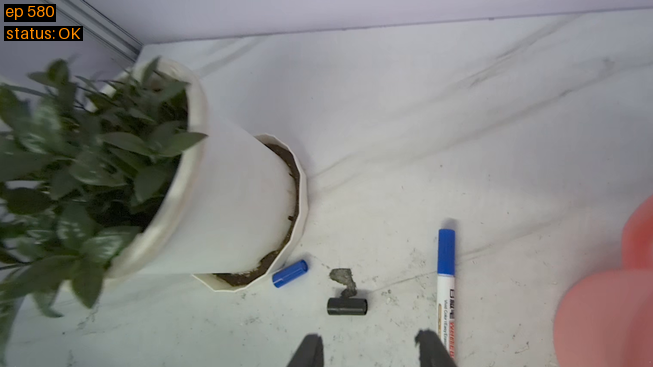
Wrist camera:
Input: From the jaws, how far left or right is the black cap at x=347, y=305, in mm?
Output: left by 15 mm
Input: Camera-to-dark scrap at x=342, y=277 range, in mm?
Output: roughly 271 mm
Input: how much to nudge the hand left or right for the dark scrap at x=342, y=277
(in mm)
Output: left by 20 mm
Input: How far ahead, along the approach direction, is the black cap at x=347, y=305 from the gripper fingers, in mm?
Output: roughly 117 mm
